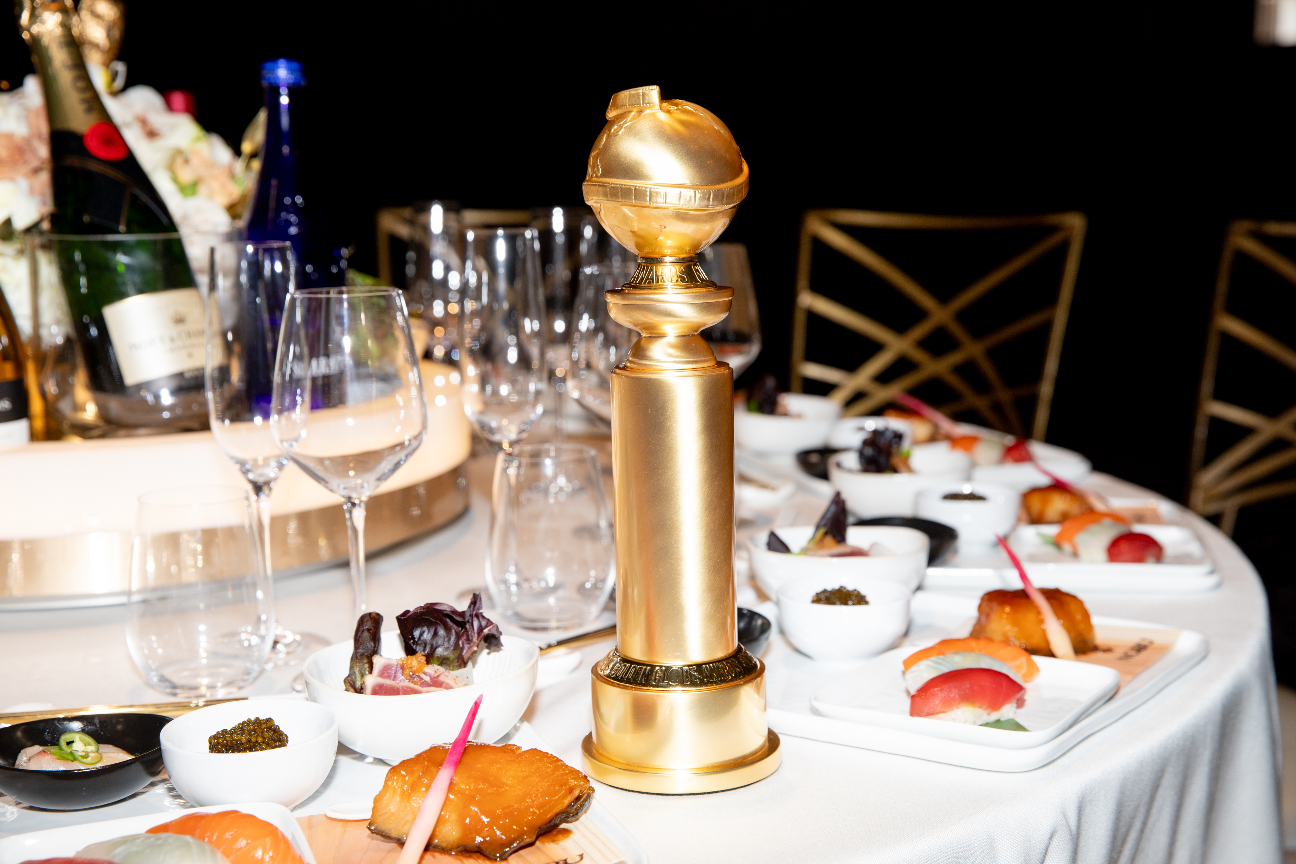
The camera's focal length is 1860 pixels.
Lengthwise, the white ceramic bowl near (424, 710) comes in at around 3.7 in.
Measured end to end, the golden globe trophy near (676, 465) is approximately 11.6 in.
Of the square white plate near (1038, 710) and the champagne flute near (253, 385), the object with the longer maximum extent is the champagne flute.
